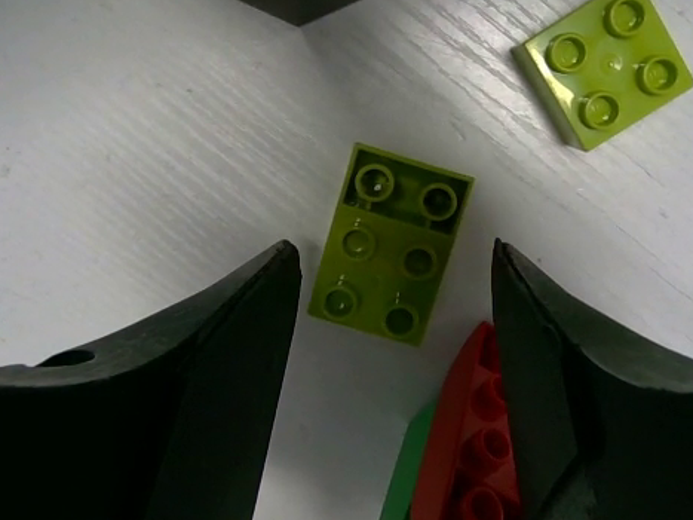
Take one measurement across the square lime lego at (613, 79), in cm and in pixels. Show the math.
Physical size ≈ 3.1 cm
Edges: (572, 12), (639, 121)
Size in pixels = √((639 - 572)² + (121 - 12)²) = 128 px
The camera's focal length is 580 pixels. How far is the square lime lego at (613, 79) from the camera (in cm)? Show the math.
Depth = focal length · physical size / size in pixels = 580 · 3.1 / 128 = 14.0 cm
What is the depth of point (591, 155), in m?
0.164
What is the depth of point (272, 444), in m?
0.179
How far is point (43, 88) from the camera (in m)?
0.161
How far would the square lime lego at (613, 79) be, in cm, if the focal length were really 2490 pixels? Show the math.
Depth = focal length · physical size / size in pixels = 2490 · 3.1 / 128 = 60.3 cm
